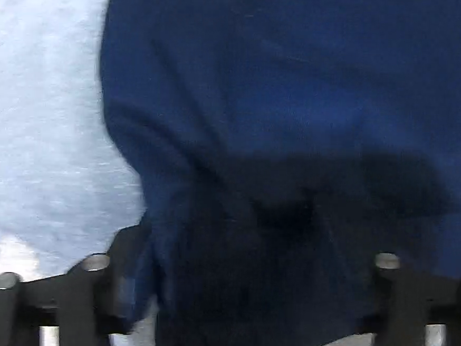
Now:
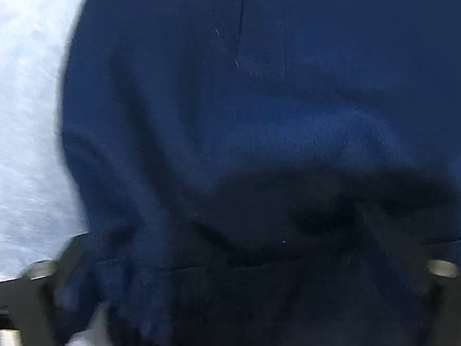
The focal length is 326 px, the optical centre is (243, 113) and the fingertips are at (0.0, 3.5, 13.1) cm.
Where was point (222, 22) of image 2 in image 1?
[246, 5]
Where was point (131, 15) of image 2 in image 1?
out of view
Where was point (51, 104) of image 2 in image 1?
[86, 78]
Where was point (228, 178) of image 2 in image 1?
[266, 151]
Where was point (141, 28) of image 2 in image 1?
[176, 8]
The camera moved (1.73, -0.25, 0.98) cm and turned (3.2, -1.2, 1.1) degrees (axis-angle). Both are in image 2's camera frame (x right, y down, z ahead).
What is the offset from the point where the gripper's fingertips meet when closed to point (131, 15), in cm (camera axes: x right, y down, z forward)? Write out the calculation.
Match in image 1: out of view, so can't triangulate
Depth ~ 14.9 cm
Right of the camera ~ -5.6 cm
Down from the camera ~ -4.8 cm
From the fingertips = (right, down, depth) - fingertips = (-5.6, -4.8, 14.9) - (0.0, 3.5, 13.1) = (-5.6, -8.3, 1.8) cm
Is that point where the fingertips would close? no
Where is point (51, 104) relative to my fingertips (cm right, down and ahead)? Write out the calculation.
Match in image 1: (86, 78)
Lens distortion: too large to triangulate
Depth ~ 13.7 cm
Right of the camera ~ -9.2 cm
Down from the camera ~ -0.4 cm
From the fingertips = (right, down, depth) - fingertips = (-9.2, -0.4, 13.7) - (0.0, 3.5, 13.1) = (-9.2, -3.9, 0.6) cm
Is that point where the fingertips would close? no
